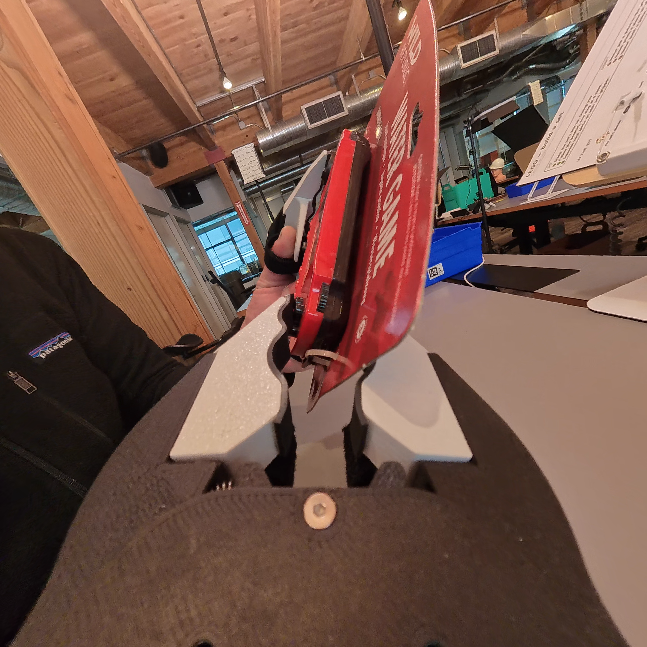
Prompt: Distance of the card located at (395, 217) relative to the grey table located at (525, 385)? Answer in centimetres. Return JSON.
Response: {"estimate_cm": 28.7}

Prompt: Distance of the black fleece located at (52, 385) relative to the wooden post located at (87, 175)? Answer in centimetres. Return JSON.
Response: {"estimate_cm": 67.4}

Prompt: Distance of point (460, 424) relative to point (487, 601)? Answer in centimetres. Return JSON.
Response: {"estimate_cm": 3.5}

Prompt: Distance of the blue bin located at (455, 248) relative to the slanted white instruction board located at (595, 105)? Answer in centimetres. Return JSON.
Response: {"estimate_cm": 33.6}

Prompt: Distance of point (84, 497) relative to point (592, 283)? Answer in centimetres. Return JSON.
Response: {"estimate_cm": 69.8}

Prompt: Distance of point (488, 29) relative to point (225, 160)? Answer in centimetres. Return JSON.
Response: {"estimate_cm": 481.5}

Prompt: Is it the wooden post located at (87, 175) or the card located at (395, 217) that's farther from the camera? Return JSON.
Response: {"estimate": "wooden post"}

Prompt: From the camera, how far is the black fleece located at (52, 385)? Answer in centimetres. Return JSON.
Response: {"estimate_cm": 28.7}

